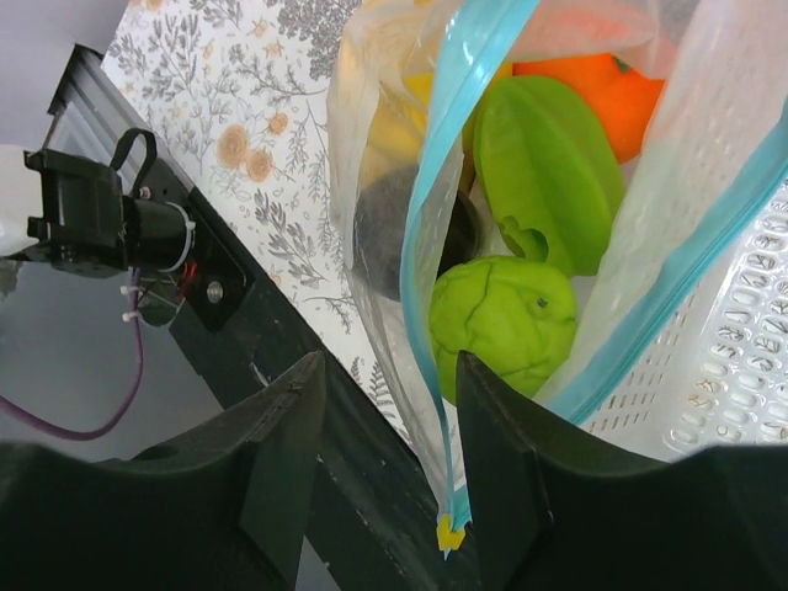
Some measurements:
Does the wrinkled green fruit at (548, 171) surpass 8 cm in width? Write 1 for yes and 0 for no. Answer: 0
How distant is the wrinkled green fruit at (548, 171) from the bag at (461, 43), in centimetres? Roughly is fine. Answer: Best guess: 11 cm.
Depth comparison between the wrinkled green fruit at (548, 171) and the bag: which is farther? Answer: the wrinkled green fruit
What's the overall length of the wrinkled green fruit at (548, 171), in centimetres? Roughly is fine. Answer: Around 9 cm, longest side.
